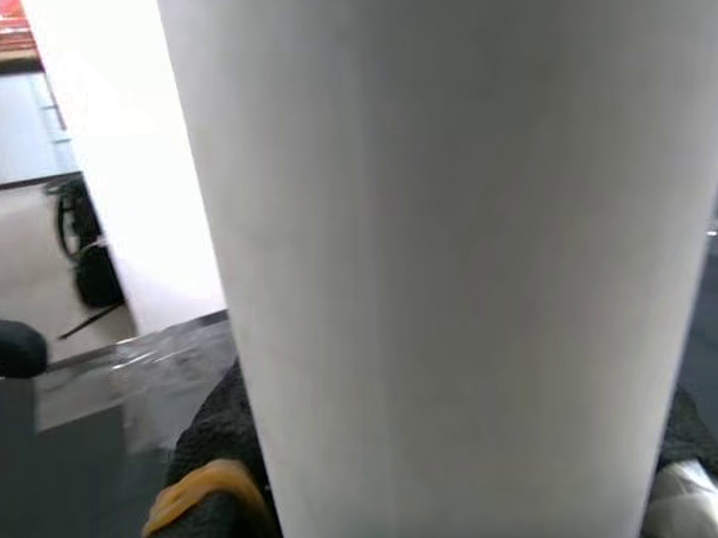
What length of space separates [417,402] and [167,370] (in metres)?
0.302

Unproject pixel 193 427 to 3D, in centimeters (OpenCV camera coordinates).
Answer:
(-2.6, 2.5, 8.1)

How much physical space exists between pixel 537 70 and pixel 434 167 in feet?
0.039

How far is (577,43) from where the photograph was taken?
0.124 feet

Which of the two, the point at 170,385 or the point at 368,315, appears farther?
the point at 170,385

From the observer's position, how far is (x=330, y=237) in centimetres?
4.8

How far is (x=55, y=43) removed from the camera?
1.066 metres

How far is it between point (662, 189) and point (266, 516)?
0.180ft

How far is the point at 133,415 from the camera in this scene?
0.290m

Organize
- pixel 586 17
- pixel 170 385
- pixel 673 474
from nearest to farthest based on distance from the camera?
pixel 586 17 → pixel 673 474 → pixel 170 385

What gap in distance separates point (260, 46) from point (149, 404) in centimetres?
29.2

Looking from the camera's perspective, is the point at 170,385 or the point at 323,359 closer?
the point at 323,359

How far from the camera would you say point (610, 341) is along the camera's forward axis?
0.045m

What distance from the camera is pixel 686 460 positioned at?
5.8 cm

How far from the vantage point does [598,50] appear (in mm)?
38

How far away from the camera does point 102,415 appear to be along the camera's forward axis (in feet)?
0.964

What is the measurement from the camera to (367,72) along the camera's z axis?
4.3cm

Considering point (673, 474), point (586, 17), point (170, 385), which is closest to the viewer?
point (586, 17)

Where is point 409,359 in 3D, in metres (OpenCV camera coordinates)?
(0.005, 0.008, 0.047)

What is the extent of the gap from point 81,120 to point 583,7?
1.311 m

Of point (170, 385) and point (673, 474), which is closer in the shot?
point (673, 474)

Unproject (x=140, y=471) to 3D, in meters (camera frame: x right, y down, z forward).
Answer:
(-0.106, 0.098, 0.251)
